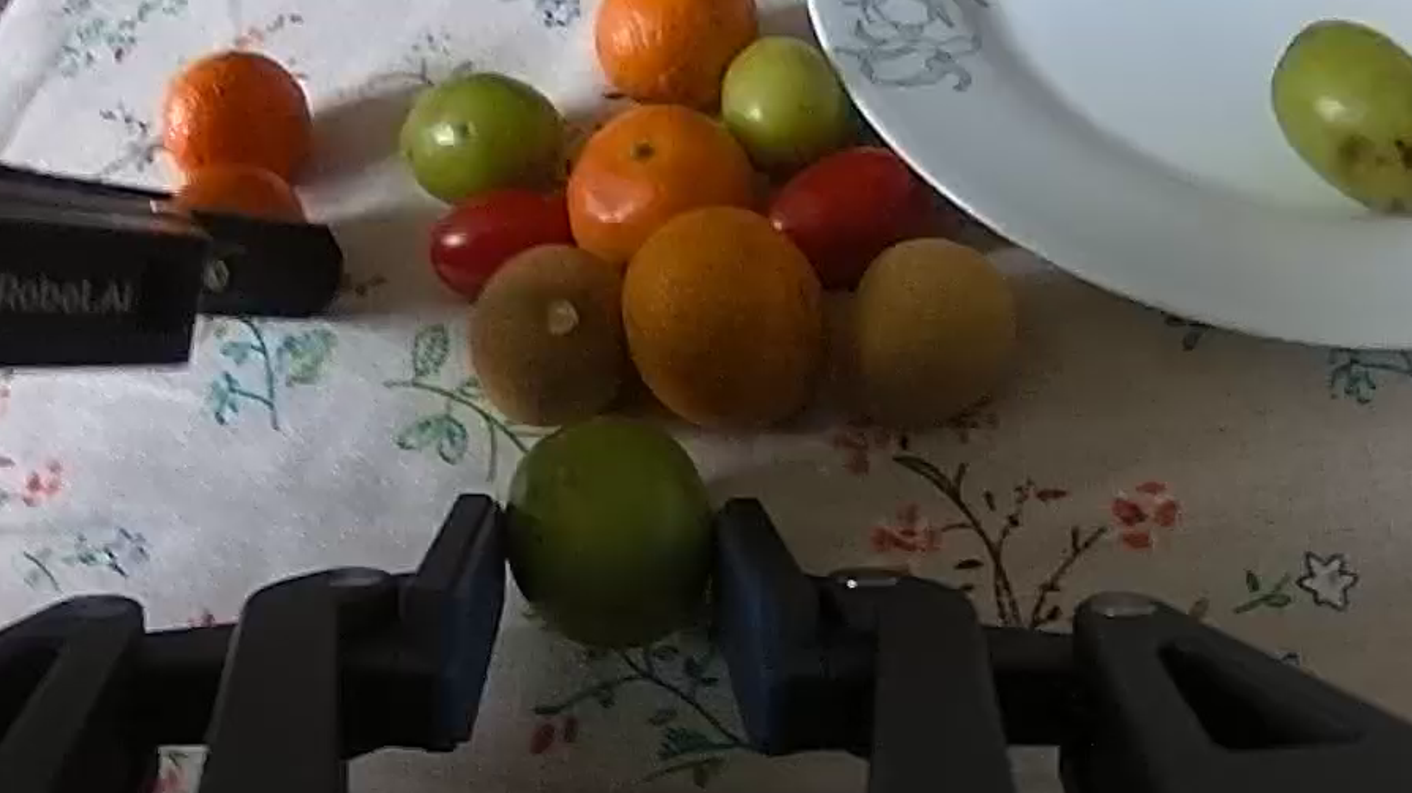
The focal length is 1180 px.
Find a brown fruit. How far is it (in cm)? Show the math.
Position in the image: (542, 323)
Endpoints: (470, 341), (623, 330)
Size in the image = sqrt((623 - 470)**2 + (341 - 330)**2) = 153 px
True size ~ 2.5 cm
Distance = focal length * true size / size in the image = 1180 * 2.5 / 153 = 19.3 cm
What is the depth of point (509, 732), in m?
0.164
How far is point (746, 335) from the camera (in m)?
0.171
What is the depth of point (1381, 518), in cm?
14.4
